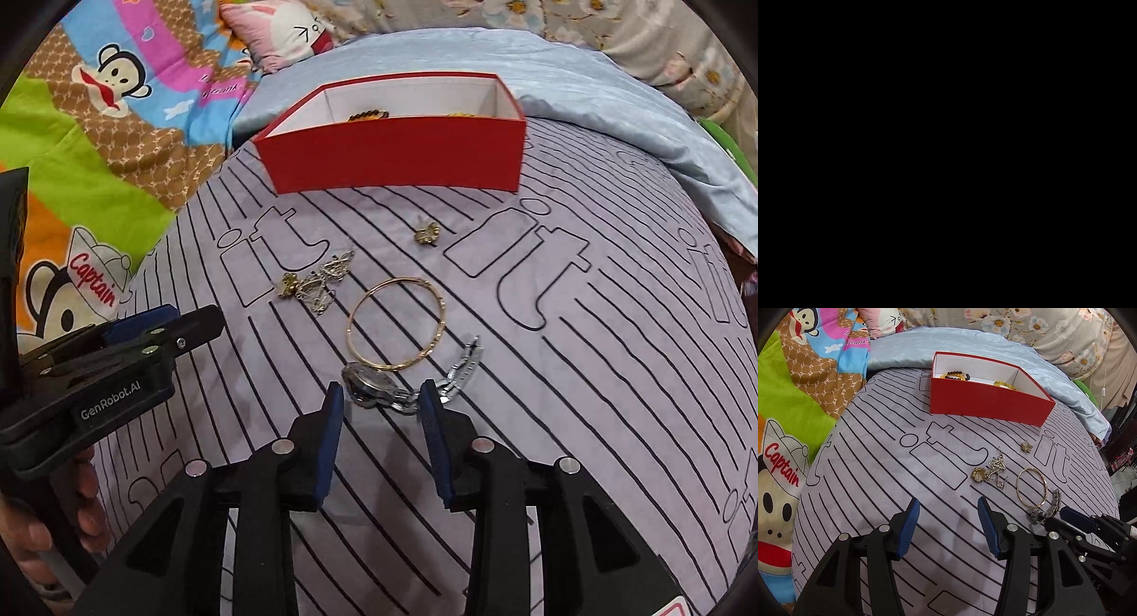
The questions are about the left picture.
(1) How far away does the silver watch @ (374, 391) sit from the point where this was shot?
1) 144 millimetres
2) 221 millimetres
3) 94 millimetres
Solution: 1)
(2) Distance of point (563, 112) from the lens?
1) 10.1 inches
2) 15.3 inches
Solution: 1)
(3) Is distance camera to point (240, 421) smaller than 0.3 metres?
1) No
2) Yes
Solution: 2)
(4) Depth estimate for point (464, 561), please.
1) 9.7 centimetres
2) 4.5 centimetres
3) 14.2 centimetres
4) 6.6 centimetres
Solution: 1)
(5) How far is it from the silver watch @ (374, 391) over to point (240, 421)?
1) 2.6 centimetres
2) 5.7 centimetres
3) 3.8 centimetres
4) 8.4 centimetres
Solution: 4)
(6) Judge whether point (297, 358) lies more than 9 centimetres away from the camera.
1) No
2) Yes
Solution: 2)
